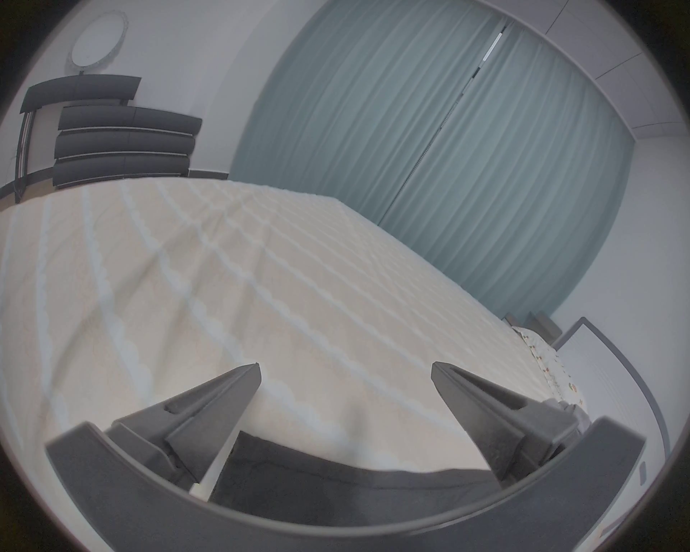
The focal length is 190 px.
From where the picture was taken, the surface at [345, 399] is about 15.4cm away.
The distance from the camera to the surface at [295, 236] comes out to 37.6cm.
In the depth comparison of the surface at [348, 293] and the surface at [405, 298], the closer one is the surface at [348, 293].
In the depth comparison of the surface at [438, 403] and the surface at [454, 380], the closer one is the surface at [454, 380].
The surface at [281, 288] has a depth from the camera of 23.1cm.
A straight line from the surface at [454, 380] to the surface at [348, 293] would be 24.2cm long.
